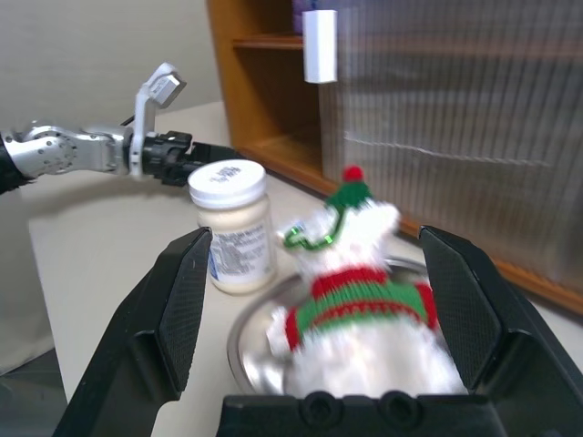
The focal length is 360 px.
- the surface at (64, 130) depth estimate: 15.0 inches
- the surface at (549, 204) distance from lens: 9.3 inches
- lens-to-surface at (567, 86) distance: 8.2 inches
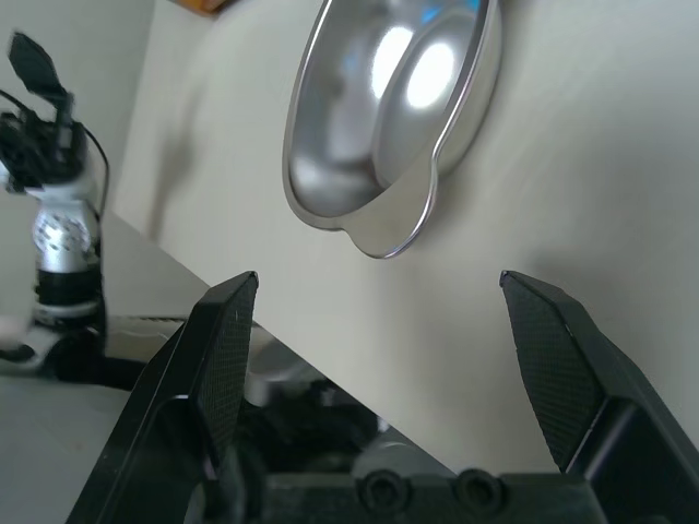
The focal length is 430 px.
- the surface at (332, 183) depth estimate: 8.6 inches
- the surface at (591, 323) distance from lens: 3.1 inches
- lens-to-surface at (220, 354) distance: 3.0 inches
